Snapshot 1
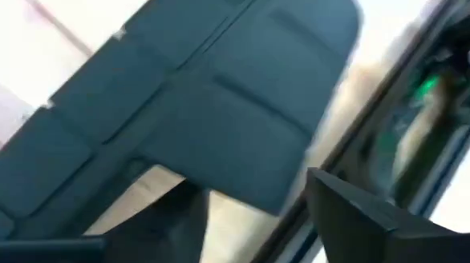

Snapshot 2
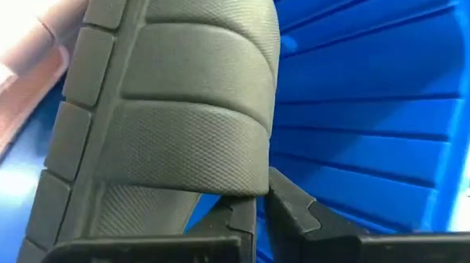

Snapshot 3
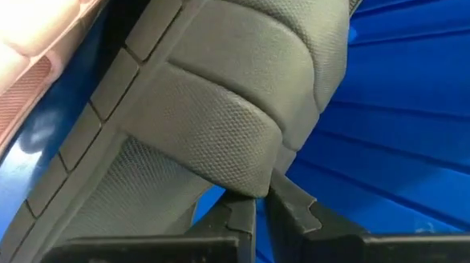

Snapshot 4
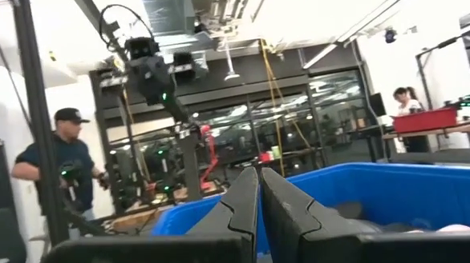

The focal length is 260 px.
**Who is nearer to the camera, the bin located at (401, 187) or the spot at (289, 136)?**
bin located at (401, 187)

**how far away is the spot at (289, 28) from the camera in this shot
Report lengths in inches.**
196.2

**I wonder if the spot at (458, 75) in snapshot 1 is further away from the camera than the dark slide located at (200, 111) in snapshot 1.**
yes

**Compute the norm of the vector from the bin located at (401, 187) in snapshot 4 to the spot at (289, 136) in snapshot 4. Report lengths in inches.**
204.8

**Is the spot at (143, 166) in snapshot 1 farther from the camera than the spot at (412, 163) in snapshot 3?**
no

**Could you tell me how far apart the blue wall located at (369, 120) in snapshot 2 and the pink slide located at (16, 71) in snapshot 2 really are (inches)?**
9.1

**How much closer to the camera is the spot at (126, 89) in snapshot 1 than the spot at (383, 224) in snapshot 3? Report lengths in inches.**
4.2

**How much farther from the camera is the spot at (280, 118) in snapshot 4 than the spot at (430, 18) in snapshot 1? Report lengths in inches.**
214.2

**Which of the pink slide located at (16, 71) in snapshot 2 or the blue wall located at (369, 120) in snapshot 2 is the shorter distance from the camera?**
pink slide

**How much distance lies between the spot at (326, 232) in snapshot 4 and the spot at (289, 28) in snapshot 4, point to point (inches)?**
213.1

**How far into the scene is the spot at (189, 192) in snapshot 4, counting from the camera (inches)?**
30.1

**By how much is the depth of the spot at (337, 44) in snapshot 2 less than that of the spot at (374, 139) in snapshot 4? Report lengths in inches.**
180.3

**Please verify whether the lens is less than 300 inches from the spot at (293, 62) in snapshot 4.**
yes

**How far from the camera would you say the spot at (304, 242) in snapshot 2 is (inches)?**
2.4

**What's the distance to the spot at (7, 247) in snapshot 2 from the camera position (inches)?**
7.9

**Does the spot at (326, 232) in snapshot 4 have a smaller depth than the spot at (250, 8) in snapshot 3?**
yes

